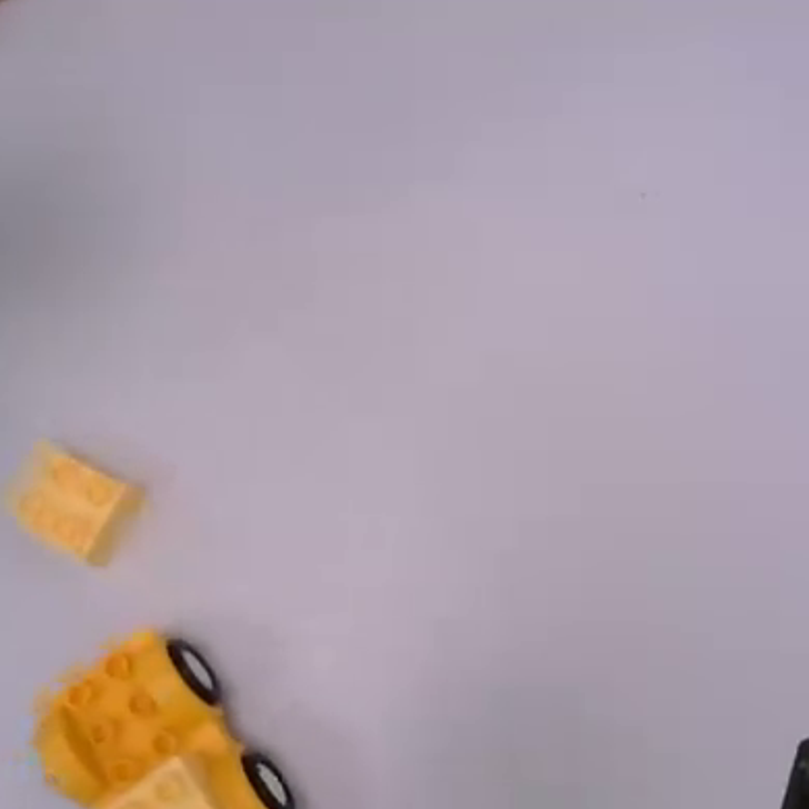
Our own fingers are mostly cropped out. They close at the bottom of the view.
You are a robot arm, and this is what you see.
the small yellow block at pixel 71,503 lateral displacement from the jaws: Left 0.119 metres.
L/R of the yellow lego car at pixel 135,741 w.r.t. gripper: Left.
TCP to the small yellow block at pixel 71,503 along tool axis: 0.201 metres.
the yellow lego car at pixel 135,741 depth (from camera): 0.280 metres.
